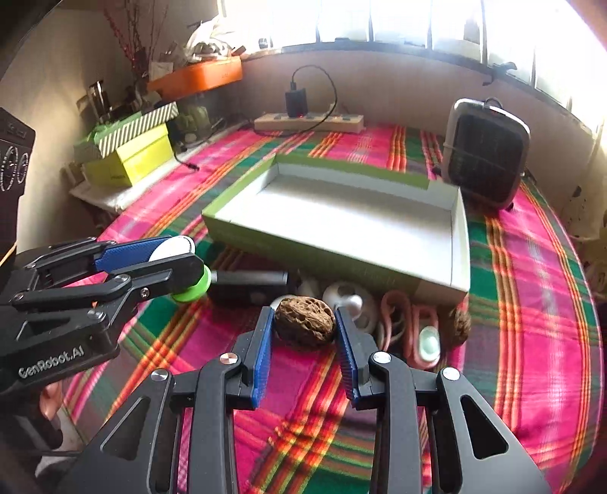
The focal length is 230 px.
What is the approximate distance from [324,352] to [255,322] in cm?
5.7

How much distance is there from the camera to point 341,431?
112 millimetres

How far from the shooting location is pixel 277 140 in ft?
1.433

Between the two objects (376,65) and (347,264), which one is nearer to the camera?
(347,264)

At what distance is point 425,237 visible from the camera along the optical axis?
0.212m

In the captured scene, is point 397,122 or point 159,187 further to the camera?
point 397,122

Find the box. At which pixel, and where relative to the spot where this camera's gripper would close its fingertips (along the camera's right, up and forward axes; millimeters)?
[341, 258], offset (27, 34, 37)

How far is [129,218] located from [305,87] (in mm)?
517

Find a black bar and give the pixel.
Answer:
(250, 283)

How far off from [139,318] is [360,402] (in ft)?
0.686

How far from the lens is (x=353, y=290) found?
16.2 centimetres

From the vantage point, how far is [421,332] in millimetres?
130

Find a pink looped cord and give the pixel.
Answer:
(402, 319)

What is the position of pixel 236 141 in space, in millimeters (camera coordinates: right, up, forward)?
(-147, 252, 467)

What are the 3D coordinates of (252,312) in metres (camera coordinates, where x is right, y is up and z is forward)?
(-0.039, -0.045, 0.177)

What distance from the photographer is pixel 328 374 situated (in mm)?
139

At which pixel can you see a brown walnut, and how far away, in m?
(305,321), 0.100 m

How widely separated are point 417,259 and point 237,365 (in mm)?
179

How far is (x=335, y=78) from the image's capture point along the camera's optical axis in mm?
458

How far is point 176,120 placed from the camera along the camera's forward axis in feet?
1.727

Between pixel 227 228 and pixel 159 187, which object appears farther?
pixel 159 187
